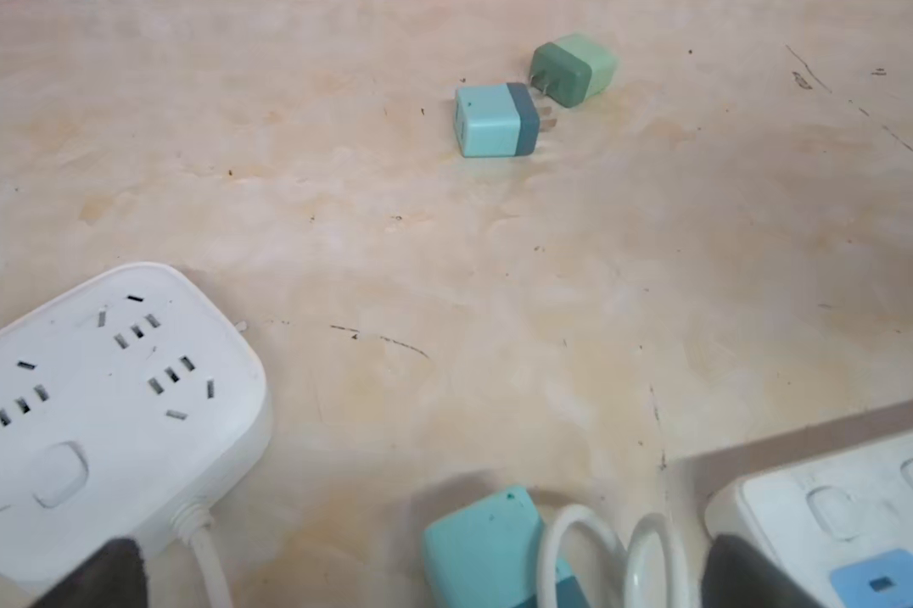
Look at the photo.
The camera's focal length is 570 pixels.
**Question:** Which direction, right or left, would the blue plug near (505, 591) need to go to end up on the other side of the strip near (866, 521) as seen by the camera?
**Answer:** Right

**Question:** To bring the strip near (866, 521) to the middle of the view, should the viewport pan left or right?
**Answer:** Right

